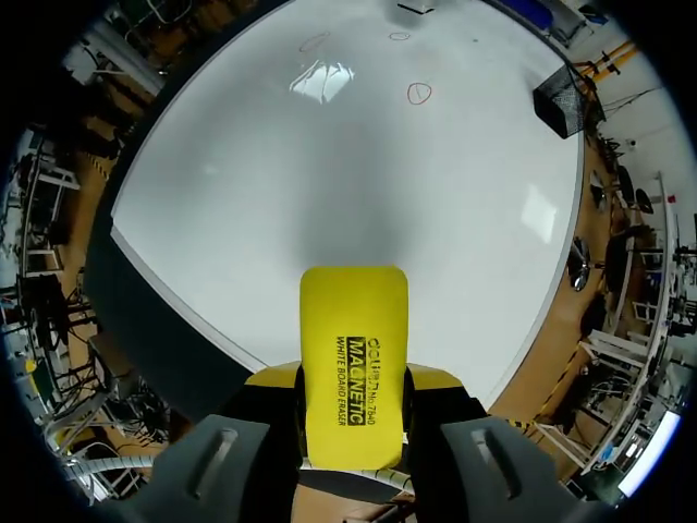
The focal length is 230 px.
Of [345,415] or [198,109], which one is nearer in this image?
[345,415]

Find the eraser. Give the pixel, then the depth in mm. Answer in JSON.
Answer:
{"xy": [353, 349], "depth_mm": 97}

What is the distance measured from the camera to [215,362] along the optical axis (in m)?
0.201

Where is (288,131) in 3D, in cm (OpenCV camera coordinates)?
(-6.7, -13.6, 19.5)

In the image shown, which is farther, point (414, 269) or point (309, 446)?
point (414, 269)

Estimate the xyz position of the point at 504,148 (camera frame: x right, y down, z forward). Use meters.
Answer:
(0.175, -0.138, 0.199)

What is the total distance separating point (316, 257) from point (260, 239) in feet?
0.183

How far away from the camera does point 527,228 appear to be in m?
0.203

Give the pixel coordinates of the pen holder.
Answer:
(561, 98)

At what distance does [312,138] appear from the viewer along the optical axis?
196 millimetres

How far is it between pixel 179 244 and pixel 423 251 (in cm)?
25.4

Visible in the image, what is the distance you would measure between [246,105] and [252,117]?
2.4 cm

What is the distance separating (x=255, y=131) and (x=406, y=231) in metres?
0.187

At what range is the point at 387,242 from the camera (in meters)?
0.200

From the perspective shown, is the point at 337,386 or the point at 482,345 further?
the point at 482,345

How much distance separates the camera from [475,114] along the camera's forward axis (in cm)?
19.7

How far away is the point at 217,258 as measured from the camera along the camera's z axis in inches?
7.81

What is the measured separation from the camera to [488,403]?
20.9 cm

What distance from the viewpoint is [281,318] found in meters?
0.201
